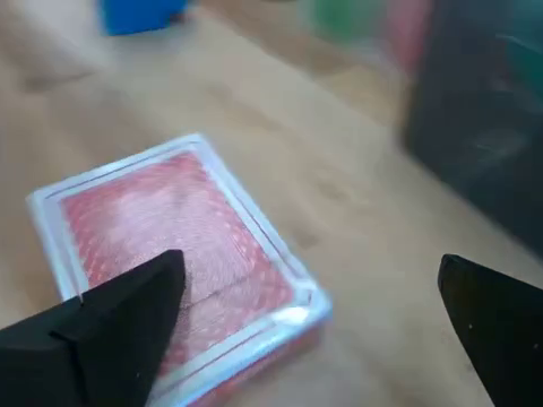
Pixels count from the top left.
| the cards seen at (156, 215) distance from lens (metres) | 0.123 |
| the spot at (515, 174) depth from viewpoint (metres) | 0.135 |
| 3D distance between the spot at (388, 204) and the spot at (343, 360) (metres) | 0.068 |
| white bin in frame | Nope. |
